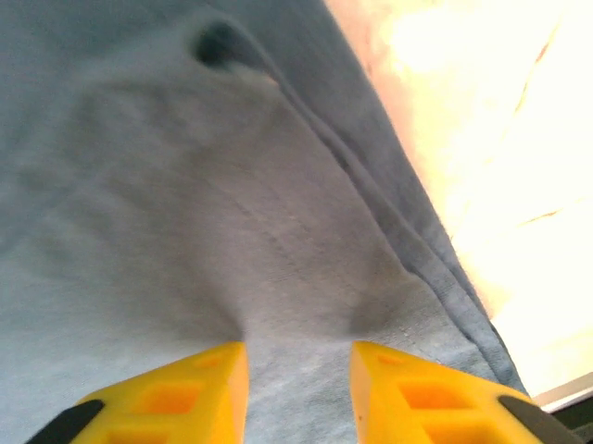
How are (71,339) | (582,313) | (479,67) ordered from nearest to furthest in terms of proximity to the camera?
(479,67) → (71,339) → (582,313)

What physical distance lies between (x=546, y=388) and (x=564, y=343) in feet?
0.14

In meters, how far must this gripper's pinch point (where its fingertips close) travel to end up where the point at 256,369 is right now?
0.02

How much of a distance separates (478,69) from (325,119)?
2.7cm

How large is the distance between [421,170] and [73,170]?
2.49 inches

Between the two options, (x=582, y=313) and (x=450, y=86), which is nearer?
(x=450, y=86)

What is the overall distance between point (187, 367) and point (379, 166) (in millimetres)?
57

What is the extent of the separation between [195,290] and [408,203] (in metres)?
0.05

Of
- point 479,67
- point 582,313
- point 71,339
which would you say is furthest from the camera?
point 582,313

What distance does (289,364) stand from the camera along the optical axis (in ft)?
0.35

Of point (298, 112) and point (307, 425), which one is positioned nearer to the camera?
point (298, 112)

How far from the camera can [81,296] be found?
0.08 meters

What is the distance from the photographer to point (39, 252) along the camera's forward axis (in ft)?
0.23

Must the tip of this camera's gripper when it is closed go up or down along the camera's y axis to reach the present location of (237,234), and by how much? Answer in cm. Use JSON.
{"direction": "up", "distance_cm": 3.3}

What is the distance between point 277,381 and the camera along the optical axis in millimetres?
113

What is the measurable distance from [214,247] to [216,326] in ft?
0.09

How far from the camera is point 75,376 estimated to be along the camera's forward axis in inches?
3.87

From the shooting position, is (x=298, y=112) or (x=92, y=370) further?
(x=92, y=370)

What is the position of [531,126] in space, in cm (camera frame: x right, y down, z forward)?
(4.6, -1.9, 6.9)

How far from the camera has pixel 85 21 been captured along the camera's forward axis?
47 mm

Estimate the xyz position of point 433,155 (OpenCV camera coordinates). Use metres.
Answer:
(0.027, -0.013, 0.070)

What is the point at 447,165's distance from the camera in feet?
0.24

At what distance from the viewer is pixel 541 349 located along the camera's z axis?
13.5 centimetres

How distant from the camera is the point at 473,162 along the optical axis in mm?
73

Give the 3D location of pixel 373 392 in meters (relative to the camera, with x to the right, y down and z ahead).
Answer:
(0.015, 0.032, 0.068)

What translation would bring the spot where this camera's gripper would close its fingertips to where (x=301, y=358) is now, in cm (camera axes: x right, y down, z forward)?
(0.1, 0.4, 1.3)

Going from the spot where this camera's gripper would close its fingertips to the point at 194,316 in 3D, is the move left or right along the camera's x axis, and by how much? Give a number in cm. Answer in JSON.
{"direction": "left", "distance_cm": 2.6}
